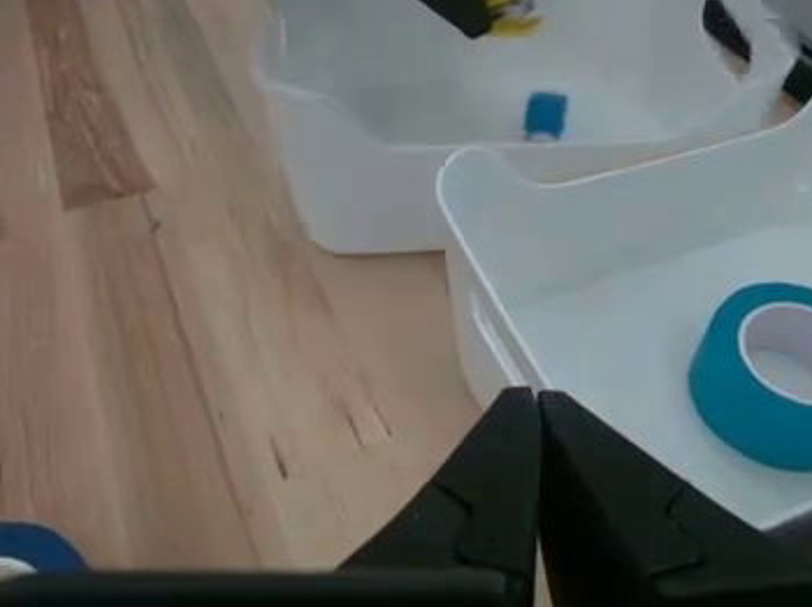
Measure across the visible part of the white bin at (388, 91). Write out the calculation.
Physical size ≈ 19.7 cm
Edges: (267, 103), (792, 59)
Size in pixels = √((792 - 267)² + (103 - 59)²) = 527 px
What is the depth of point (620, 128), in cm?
37.2
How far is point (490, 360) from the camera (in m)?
0.224
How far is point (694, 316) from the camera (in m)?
0.290
